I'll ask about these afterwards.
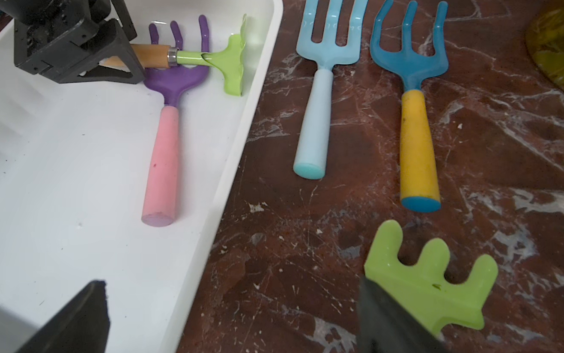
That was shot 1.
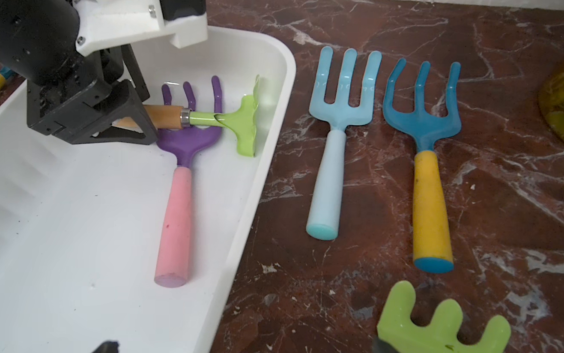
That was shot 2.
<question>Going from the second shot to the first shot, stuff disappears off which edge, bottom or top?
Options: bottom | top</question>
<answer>top</answer>
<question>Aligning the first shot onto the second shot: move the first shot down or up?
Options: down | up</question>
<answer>down</answer>
